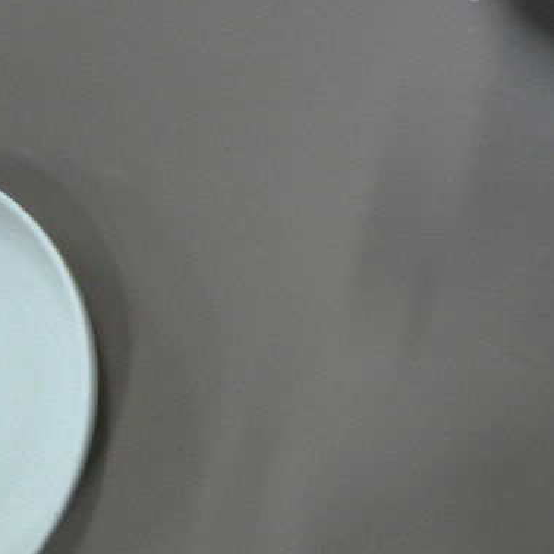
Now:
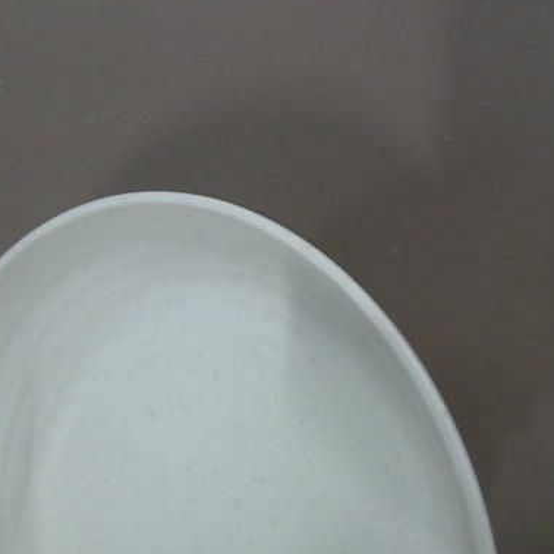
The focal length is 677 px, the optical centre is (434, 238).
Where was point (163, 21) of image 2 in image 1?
out of view
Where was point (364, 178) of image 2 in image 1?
out of view
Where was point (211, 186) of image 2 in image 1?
out of view
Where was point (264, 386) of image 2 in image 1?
out of view
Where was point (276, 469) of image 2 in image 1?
out of view
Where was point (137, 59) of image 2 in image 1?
out of view
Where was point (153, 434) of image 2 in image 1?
out of view
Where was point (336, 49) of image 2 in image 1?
out of view
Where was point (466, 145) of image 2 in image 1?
out of view
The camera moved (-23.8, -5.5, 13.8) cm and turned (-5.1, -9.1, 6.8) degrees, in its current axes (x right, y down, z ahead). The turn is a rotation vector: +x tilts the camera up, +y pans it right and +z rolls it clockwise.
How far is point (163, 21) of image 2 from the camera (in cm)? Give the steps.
Match in image 1: out of view, so can't triangulate
Depth ≈ 26.5 cm
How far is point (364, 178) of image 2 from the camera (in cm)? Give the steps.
Match in image 1: out of view, so can't triangulate
Depth ≈ 24.0 cm
